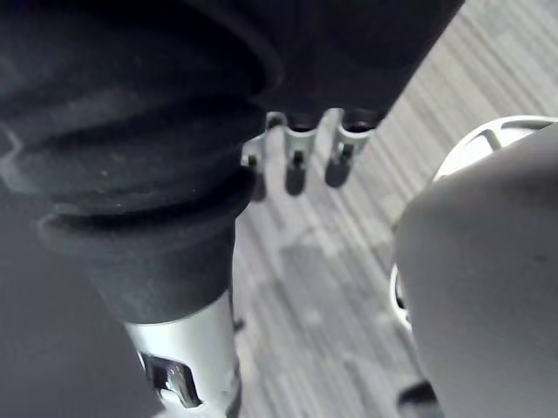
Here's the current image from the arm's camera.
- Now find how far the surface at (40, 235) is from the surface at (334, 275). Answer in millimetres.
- 633 millimetres.
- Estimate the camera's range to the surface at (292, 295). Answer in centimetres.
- 67.4 centimetres.
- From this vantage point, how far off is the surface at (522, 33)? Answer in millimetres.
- 582 millimetres.
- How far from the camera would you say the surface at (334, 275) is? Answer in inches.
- 25.4 inches.
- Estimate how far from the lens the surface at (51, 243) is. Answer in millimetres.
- 61 millimetres.
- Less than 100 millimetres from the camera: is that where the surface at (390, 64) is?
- Yes.
